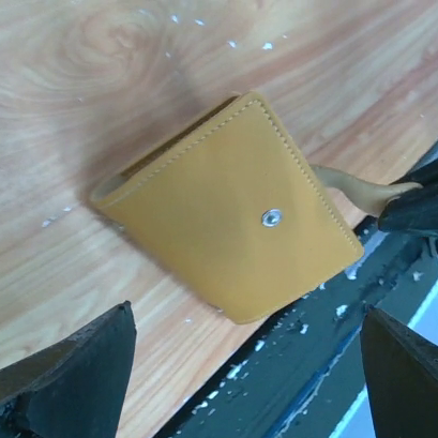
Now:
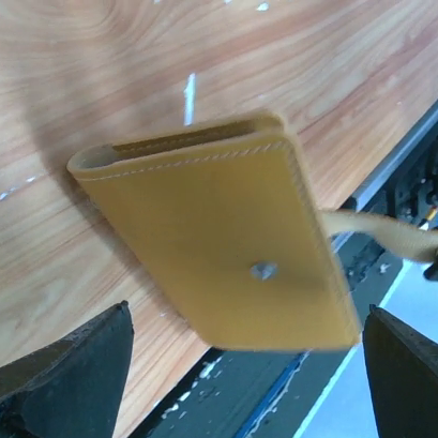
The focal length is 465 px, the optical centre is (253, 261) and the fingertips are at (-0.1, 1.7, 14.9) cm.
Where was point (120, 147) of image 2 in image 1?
[126, 171]
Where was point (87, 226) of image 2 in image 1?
[118, 243]
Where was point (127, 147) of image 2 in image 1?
[132, 169]
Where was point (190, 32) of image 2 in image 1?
[200, 76]
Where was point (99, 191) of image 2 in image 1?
[122, 214]
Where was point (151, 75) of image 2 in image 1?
[167, 114]
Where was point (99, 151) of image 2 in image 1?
[112, 181]
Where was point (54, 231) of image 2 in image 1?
[90, 249]
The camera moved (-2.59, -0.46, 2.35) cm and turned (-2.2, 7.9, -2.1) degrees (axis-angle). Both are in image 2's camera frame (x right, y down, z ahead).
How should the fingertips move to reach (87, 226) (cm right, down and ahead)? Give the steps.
Same point in image 1: (118, 243)
Lens distortion: small
With the camera's turn undone = (118, 243) rotated by (2.2, -7.9, 2.1) degrees = (46, 217)
Disparity in x = 46 − 87 = -41 px
Pixels from centre = 46 − 253 = -207 px
Depth = (focal length × move right − pixels from centre × move ahead) ÷ disparity = (465 × (-2.59) − (-207) × 2.35) ÷ (-41) = (-1204.35 − (-486.45)) ÷ (-41) = -717.9 ÷ (-41) = 17.5 cm
Right of the camera = (x − centre x) × depth ÷ focal length = (87 − 253) × 17.5 ÷ 465 = -6.2 cm
Down from the camera = (y − centre y) × depth ÷ focal length = (226 − 261) × 17.5 ÷ 465 = -1.3 cm
Offset = (right, down, depth) − fingertips = (-6.2, -1.3, 17.5) − (-0.1, 1.7, 14.9) = (-6.1, -3.0, 2.6) cm
Between the fingers? no
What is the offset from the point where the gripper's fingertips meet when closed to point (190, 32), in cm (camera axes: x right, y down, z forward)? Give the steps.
Same point in image 1: (200, 76)
Lens distortion: small
With the camera's turn undone = (200, 76) rotated by (2.2, -7.9, 2.1) degrees = (140, 47)
Disparity in x = 140 − 190 = -50 px
Pixels from centre = 140 − 253 = -113 px
Depth = (focal length × move right − pixels from centre × move ahead) ÷ disparity = (465 × (-2.59) − (-113) × 2.35) ÷ (-50) = (-1204.35 − (-265.55)) ÷ (-50) = -938.8 ÷ (-50) = 18.8 cm
Right of the camera = (x − centre x) × depth ÷ focal length = (190 − 253) × 18.8 ÷ 465 = -2.5 cm
Down from the camera = (y − centre y) × depth ÷ focal length = (32 − 261) × 18.8 ÷ 465 = -9.3 cm
Offset = (right, down, depth) − fingertips = (-2.5, -9.3, 18.8) − (-0.1, 1.7, 14.9) = (-2.4, -11.0, 3.9) cm
Between the fingers? no
